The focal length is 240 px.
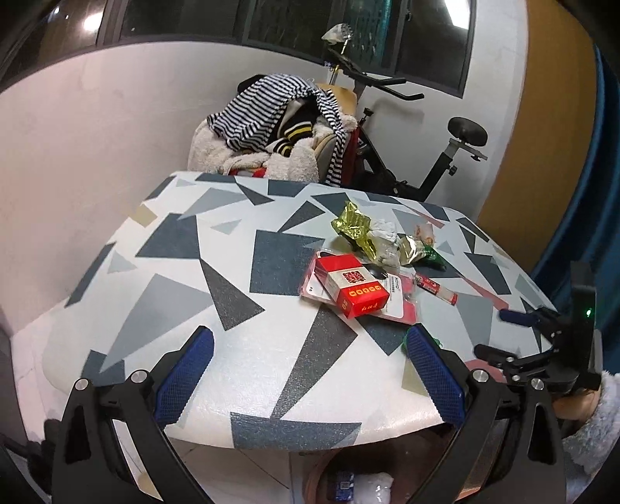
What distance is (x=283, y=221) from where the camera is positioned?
1.462 feet

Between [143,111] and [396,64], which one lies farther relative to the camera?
[396,64]

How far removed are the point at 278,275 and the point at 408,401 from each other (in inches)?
9.08

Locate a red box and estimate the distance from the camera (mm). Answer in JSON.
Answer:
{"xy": [351, 287], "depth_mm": 267}

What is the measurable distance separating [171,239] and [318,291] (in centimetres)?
25.4

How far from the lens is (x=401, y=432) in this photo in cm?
18.0

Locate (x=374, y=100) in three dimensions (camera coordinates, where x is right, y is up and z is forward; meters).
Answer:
(0.416, 0.996, 1.236)

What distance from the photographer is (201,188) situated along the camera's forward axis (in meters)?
0.51

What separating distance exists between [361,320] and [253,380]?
148 millimetres

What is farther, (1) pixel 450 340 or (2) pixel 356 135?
(2) pixel 356 135

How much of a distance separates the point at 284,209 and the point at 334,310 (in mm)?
266

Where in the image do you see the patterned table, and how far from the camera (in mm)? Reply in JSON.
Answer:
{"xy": [217, 310], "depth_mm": 261}

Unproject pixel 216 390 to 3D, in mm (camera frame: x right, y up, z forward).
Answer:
(-86, -125, 187)

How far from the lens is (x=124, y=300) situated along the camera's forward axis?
236 mm

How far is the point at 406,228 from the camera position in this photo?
0.51m

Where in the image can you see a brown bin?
[322,477]

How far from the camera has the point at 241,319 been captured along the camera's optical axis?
0.26 meters

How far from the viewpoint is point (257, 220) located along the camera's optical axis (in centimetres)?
43.2

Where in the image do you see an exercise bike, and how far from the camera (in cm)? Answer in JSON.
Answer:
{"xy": [446, 163], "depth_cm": 92.6}

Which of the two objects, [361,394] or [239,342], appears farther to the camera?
[239,342]

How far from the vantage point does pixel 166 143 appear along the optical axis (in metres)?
0.82
